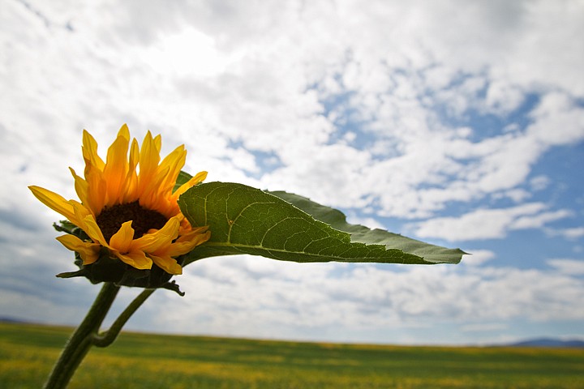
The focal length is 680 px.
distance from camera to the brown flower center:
0.418 metres.
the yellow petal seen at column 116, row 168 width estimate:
0.014 metres.
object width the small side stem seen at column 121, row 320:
0.006 metres.
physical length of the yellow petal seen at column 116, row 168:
0.046 metres.
